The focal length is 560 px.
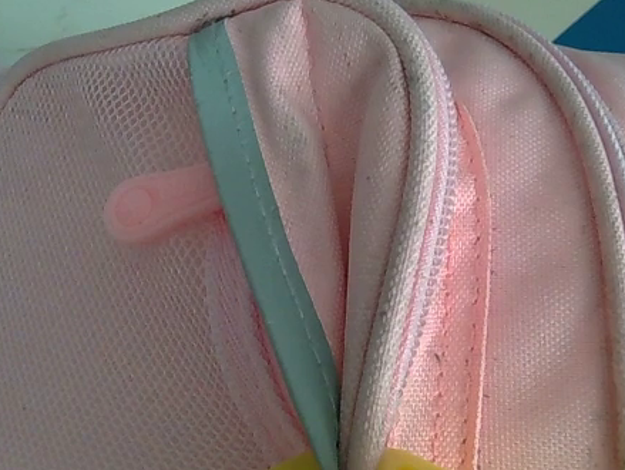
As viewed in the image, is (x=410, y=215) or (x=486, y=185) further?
(x=486, y=185)

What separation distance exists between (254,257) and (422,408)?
3.8cm

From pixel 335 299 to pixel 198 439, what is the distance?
0.036 metres

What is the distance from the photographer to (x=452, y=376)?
0.097 m

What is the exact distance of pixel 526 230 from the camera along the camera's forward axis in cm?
11.4

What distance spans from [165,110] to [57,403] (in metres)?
0.057

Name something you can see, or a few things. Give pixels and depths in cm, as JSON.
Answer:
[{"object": "grey trim strip", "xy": [264, 245], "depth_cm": 9.0}]

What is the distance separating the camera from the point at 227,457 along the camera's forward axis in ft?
0.317

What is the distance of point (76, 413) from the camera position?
4.01 inches

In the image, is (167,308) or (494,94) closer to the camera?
(167,308)

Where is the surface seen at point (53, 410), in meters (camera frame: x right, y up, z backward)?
(-0.047, -0.032, -0.103)

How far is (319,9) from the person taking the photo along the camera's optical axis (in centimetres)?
10.7

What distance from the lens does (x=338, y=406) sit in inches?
3.19

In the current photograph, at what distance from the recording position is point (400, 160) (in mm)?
91

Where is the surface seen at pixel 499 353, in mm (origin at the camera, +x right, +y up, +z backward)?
(36, -23, -104)

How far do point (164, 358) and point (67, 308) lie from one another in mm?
21

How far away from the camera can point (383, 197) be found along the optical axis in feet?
0.293
